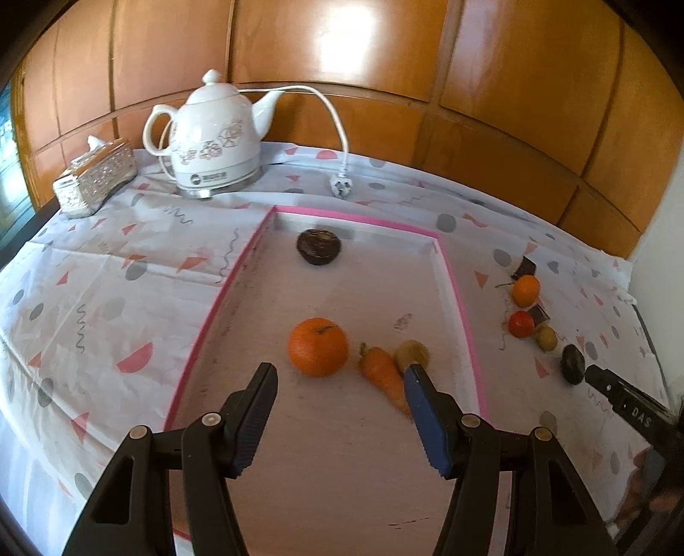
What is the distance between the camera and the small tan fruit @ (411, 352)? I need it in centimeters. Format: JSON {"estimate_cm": 17.5}
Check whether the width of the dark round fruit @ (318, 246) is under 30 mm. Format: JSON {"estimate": false}
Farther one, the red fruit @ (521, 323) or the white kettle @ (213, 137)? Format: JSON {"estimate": "white kettle"}
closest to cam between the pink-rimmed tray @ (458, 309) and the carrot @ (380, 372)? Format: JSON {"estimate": "carrot"}
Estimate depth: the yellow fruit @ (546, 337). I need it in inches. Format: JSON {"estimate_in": 8.6}
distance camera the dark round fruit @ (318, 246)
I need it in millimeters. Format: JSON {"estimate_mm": 239}
